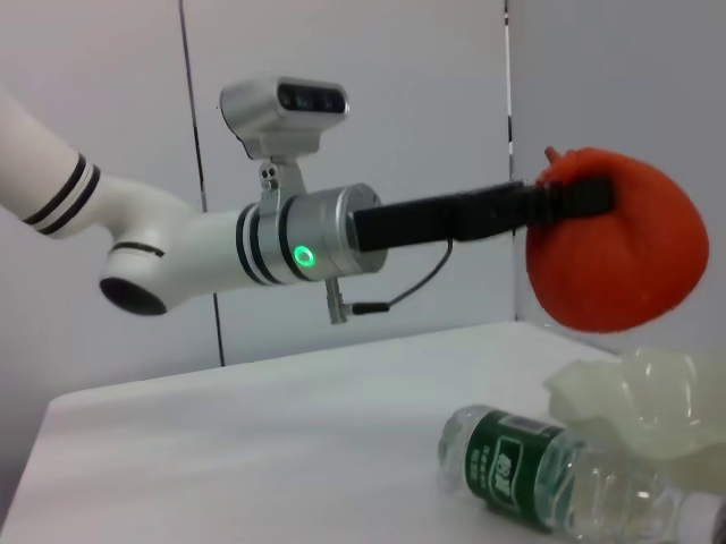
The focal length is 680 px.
Looking through the camera, pixel (667, 387) is about fifty-six centimetres away.
The distance from the camera to pixel (351, 43) comes out to eighty-four centimetres.
Measured in 3D, the distance from pixel (351, 43) to pixel (669, 110) is thirty-eight centimetres.
Pixel (0, 416) is at a depth of seventy-nine centimetres.
The distance from the camera to pixel (125, 371) comes out to eighty-three centimetres.
Given pixel (576, 419) and pixel (669, 110), the farther one from the lens is pixel (669, 110).
